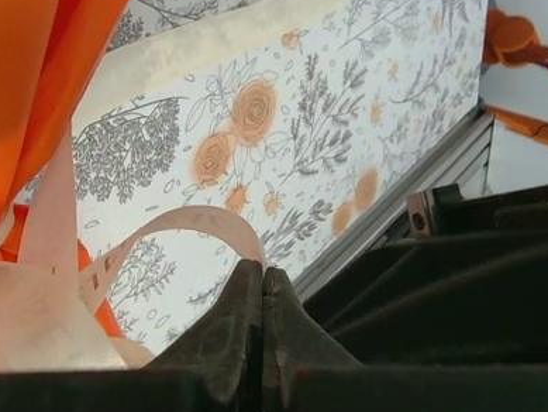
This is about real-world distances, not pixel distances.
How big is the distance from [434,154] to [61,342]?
496 millimetres

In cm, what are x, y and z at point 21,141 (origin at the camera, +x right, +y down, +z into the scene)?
(-7.8, -2.0, 16.8)

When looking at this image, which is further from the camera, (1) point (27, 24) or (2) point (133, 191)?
(2) point (133, 191)

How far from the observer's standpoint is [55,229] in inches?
7.41

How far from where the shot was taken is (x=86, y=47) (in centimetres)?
18.1

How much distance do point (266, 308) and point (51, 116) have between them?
11.0 centimetres

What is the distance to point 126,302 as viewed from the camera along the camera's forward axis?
29.0 centimetres

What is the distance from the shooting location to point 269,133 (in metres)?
0.349

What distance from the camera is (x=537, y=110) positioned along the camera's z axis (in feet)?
2.233

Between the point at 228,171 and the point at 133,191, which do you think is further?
the point at 228,171

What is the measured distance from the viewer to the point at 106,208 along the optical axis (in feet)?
0.860

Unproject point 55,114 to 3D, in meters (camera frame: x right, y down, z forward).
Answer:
(-0.071, -0.030, 0.178)

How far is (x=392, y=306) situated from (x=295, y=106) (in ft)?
0.799

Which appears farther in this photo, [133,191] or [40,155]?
[133,191]

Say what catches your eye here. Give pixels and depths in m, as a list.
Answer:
- ribbon (24, 312): 0.160 m

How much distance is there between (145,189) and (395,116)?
27.7 cm

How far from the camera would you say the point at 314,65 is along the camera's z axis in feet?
1.204

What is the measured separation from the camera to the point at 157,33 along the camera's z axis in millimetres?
257
